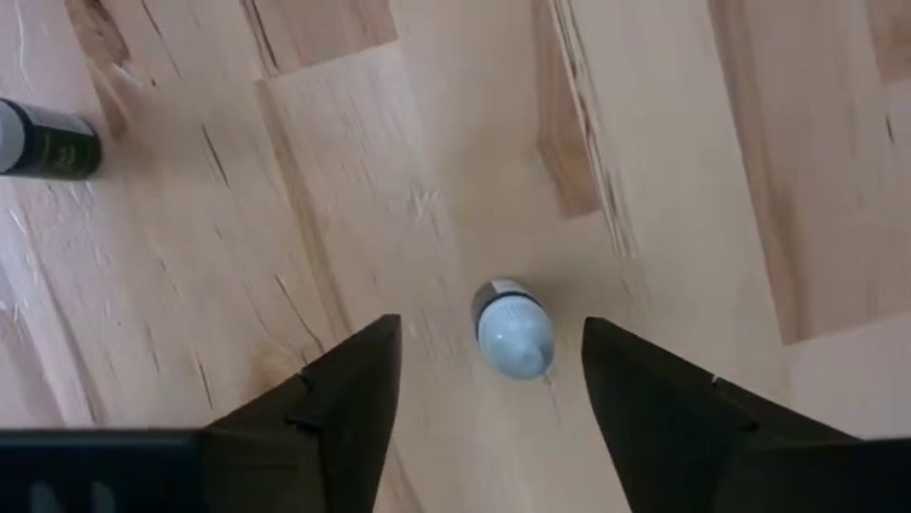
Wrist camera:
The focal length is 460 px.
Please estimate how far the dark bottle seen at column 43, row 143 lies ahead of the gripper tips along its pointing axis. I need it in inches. ~0.8 inches.
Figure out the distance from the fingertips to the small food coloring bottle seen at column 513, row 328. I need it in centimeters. ~0.9 centimeters.
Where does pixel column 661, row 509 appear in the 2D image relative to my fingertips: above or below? Below.
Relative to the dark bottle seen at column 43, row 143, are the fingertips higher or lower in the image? Lower.
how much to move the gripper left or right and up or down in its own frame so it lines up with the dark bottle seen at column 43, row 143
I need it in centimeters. Left by 11.5 centimeters, then up by 4.4 centimeters.
